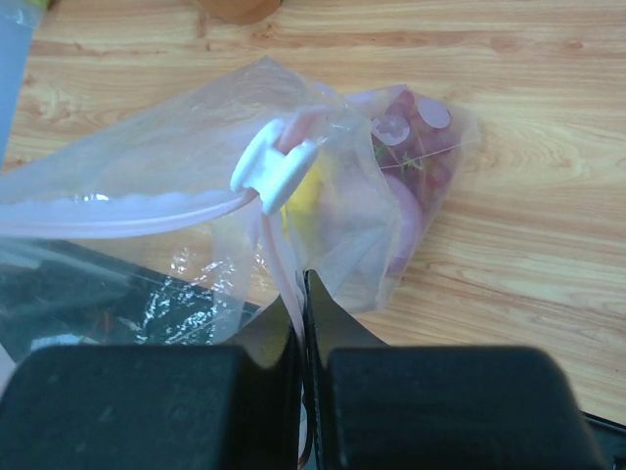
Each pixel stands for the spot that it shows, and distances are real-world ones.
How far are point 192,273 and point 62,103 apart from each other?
328 millimetres

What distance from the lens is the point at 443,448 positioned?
2.8 centimetres

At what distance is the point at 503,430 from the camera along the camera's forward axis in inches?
1.14

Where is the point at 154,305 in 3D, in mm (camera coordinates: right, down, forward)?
(-171, 79, 416)

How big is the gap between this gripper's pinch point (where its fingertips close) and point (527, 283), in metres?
0.210

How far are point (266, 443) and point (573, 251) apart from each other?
291 mm

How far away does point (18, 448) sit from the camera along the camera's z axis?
2.9 cm

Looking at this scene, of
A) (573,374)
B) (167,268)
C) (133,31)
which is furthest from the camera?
(133,31)

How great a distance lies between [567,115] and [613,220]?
0.274 ft

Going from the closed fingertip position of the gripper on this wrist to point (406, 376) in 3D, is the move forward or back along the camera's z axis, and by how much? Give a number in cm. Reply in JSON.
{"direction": "back", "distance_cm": 11.7}

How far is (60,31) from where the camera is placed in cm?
53.2

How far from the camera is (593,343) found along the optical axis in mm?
260

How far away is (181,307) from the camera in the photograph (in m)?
0.404

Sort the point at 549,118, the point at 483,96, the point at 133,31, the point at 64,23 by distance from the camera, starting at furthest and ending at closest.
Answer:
the point at 64,23
the point at 133,31
the point at 483,96
the point at 549,118

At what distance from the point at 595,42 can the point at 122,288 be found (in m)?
0.496

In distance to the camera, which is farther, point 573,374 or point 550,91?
point 550,91

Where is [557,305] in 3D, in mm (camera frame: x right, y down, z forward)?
(179, 52, 270)

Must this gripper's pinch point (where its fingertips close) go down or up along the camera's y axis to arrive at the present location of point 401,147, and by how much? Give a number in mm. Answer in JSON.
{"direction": "up", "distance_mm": 85}

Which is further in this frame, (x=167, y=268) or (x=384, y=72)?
(x=167, y=268)

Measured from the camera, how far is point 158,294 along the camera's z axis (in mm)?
416

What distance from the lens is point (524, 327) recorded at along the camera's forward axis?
0.908 ft

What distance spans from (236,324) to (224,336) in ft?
0.061

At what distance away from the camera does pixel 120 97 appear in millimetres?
471

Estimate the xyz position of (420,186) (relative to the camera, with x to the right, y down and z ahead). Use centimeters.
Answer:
(8.4, -3.5, 28.5)

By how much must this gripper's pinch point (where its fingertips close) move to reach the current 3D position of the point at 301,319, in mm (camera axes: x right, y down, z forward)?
(-1, 3, -47)

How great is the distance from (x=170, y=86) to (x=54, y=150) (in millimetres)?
209

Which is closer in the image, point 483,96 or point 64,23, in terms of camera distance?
point 483,96
